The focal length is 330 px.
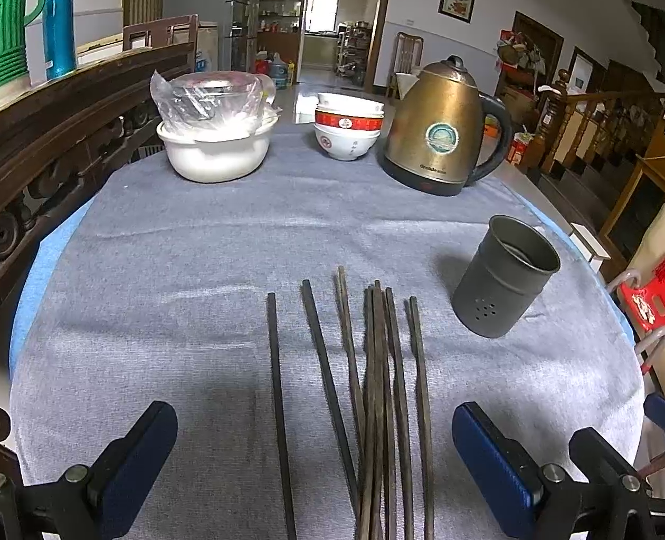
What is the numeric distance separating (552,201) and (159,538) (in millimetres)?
3161

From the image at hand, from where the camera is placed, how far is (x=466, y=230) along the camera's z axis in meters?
0.415

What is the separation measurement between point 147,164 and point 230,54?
2.691 meters

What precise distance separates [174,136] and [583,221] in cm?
276.0

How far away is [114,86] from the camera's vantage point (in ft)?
1.531

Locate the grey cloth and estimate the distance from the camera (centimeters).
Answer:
(187,287), 26.8 centimeters

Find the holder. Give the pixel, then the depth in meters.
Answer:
(506, 277), 0.215 meters

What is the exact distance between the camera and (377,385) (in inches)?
8.85

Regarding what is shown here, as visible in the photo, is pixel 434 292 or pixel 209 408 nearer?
pixel 209 408

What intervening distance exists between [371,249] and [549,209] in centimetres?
264.4

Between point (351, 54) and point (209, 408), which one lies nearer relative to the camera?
point (209, 408)

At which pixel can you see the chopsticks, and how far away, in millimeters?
(379, 414), 207 millimeters

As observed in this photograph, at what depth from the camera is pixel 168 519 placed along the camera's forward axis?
13.0cm

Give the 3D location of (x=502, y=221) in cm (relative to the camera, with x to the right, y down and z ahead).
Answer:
(15.1, -4.7, 25.9)

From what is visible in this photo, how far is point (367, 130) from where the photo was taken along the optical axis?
45.3 centimetres

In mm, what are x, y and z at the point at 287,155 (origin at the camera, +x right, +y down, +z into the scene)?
(-71, -188, 503)

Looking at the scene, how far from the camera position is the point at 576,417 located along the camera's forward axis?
22.2cm

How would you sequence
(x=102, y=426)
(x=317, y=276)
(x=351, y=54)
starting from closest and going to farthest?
1. (x=102, y=426)
2. (x=317, y=276)
3. (x=351, y=54)

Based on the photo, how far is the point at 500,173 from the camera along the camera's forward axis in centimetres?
257.1

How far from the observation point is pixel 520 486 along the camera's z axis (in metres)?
0.058
